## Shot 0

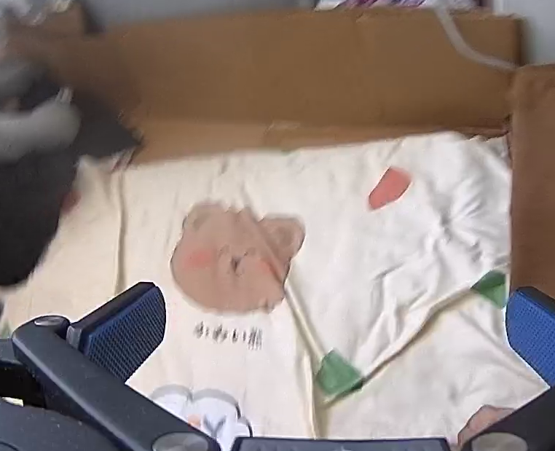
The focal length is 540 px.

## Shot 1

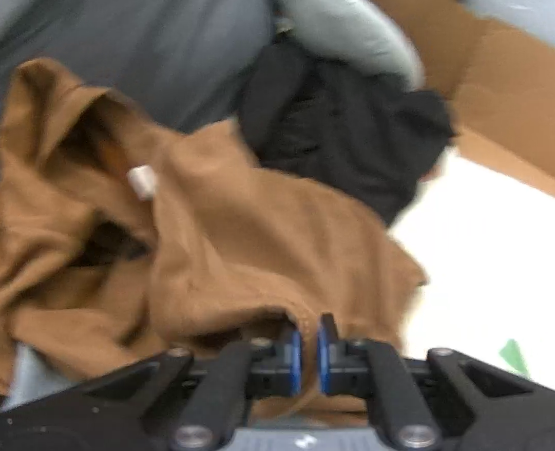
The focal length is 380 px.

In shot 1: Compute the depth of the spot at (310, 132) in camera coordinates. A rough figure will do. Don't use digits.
thirty-nine centimetres
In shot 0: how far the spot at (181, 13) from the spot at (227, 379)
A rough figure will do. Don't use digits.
sixty-two centimetres
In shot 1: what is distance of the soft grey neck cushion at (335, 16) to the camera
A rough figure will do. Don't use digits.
thirty-seven centimetres
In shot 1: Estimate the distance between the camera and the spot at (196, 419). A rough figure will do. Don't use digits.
six centimetres
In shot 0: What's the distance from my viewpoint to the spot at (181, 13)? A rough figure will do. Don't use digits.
ninety centimetres
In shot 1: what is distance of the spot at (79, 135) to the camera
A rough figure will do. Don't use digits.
twenty-four centimetres
